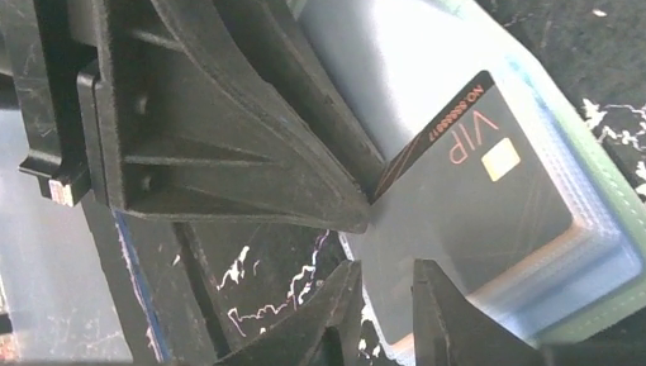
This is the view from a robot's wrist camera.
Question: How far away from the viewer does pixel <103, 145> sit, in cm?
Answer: Its depth is about 16.8 cm.

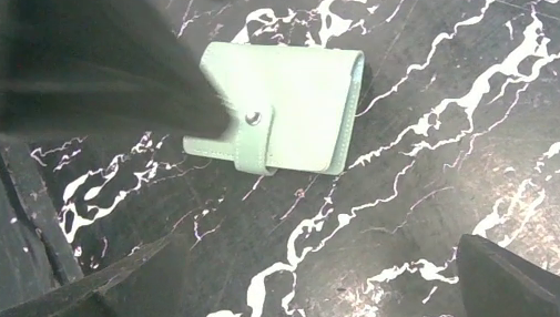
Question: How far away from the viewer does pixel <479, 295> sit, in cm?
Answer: Its depth is about 12.1 cm.

